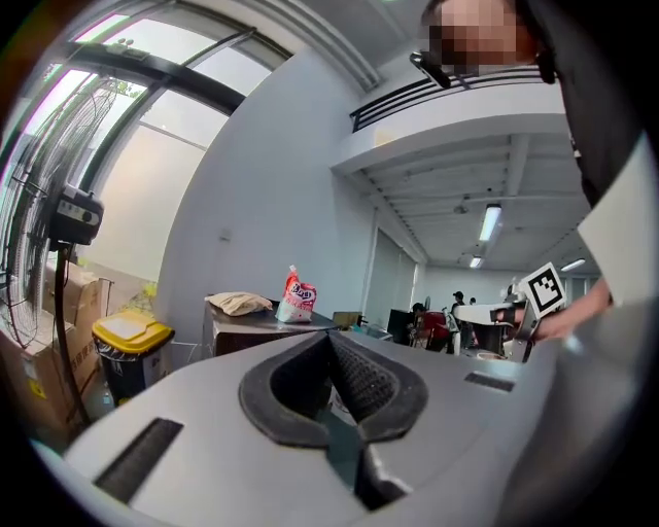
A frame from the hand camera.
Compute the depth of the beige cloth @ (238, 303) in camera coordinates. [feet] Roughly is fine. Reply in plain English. Close to 2 ft.
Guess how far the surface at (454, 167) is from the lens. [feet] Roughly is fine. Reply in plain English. 4 ft from the camera.
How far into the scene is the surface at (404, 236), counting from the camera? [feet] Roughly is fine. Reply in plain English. It's about 11 ft away.
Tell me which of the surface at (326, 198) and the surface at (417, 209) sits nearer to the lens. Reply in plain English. Pretty sure it's the surface at (326, 198).
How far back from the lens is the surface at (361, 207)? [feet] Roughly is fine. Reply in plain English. It's roughly 7 ft from the lens.
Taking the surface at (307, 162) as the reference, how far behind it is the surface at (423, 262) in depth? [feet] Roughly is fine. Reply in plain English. by 11 ft
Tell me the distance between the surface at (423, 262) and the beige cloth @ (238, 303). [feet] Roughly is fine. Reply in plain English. Best guess: 18 ft.
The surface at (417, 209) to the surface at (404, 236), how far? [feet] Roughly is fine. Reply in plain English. It comes to 3 ft.
